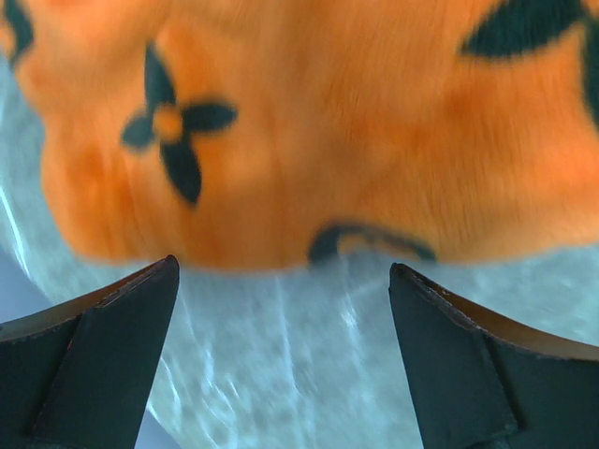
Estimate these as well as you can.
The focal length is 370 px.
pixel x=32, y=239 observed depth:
18.2 cm
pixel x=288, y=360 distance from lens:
20.8 cm
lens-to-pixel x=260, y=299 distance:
19.5 cm
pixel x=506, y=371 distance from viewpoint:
6.6 cm
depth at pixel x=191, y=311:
19.7 cm
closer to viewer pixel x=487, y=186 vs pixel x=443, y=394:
Pixel x=443, y=394
